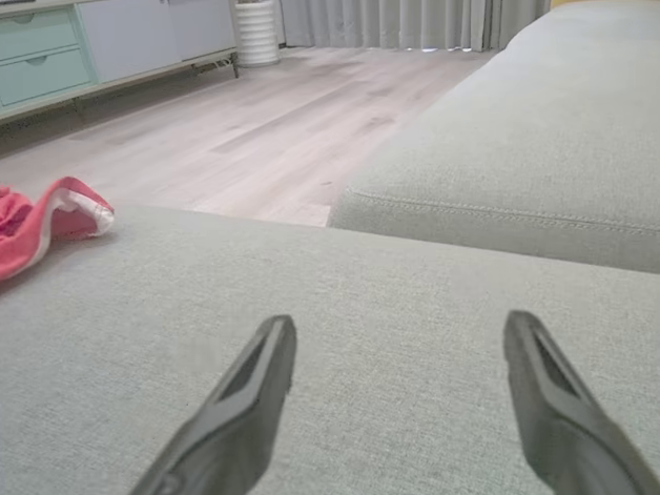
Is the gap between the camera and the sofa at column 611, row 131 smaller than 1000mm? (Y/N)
Y
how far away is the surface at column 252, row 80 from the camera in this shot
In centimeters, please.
311.1
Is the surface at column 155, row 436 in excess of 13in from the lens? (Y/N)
N
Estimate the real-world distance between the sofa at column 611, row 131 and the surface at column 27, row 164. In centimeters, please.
205.5
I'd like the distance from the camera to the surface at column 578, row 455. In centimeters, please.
7.0
